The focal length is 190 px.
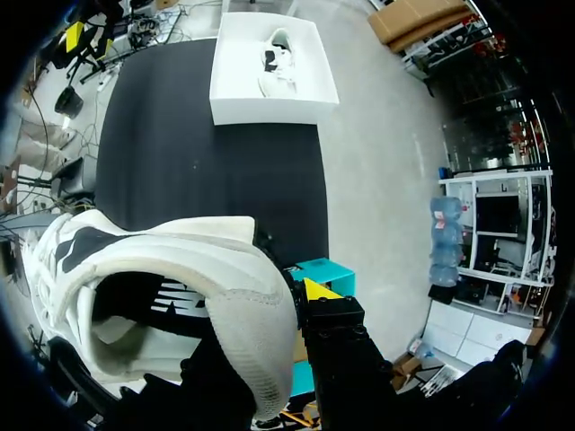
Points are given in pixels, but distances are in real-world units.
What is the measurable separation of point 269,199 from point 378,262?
1.51m

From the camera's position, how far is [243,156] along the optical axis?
1.580 feet

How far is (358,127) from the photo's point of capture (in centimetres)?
152.7

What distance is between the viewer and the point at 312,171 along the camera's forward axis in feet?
1.77

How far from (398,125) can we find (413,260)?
153.7cm

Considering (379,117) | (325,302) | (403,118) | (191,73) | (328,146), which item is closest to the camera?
(325,302)

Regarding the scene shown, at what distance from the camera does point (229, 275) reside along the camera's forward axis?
2.66 inches

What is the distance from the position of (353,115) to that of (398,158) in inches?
25.81

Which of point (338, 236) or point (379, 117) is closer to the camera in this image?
point (338, 236)

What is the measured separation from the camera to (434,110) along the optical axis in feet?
6.63

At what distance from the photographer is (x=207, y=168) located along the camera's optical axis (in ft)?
1.49

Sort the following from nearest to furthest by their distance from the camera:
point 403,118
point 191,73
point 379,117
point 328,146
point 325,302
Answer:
1. point 325,302
2. point 191,73
3. point 328,146
4. point 379,117
5. point 403,118

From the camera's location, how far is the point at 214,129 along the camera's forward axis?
1.492ft

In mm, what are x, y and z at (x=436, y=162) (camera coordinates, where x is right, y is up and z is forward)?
(1980, 659, 1939)

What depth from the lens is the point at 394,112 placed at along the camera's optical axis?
1.70 m

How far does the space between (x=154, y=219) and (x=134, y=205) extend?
79mm

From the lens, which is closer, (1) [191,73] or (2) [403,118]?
(1) [191,73]

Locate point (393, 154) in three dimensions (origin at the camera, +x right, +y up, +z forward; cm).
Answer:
(104.8, 57.6, 165.8)

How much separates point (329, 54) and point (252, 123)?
5.882ft

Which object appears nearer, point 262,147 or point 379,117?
point 262,147

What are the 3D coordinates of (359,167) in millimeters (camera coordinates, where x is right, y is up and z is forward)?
(606, 382, 1527)

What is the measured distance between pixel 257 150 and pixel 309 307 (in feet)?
1.55

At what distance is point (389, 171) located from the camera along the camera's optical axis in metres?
1.64
